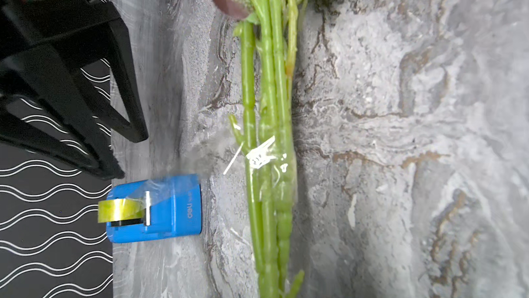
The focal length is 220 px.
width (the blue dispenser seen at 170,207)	4.8 centimetres
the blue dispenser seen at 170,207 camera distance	17.6 centimetres
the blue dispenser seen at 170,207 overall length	9.4 centimetres
